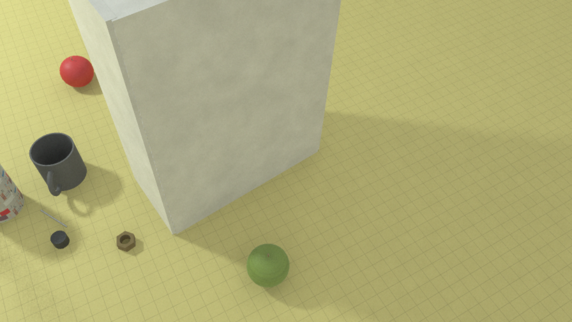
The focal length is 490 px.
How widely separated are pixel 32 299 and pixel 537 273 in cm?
93.9

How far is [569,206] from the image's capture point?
3.390ft

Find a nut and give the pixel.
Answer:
[124, 237]

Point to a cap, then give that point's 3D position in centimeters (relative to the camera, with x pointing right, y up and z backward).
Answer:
(60, 239), at (-42.5, -14.9, -92.2)

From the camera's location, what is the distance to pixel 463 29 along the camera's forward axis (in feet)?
4.51

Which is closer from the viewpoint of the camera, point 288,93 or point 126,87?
point 126,87

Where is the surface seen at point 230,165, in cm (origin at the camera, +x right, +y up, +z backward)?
(-10.4, -0.9, -91.1)

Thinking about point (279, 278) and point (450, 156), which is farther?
point (450, 156)

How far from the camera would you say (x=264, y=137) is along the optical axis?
3.009ft

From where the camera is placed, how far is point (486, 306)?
0.90 m

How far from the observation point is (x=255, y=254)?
34.24 inches

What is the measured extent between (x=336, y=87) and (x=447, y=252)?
485mm

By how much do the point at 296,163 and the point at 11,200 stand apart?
1.870ft

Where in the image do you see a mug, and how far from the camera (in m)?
(62, 170), 0.963 m

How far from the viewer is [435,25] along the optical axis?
137.8cm

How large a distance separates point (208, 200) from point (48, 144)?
359 millimetres

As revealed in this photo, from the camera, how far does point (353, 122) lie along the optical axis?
3.778 ft

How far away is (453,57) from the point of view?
1.30 meters

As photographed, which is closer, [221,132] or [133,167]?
[221,132]

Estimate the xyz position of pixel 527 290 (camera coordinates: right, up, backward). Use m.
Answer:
(0.454, -0.243, -0.918)
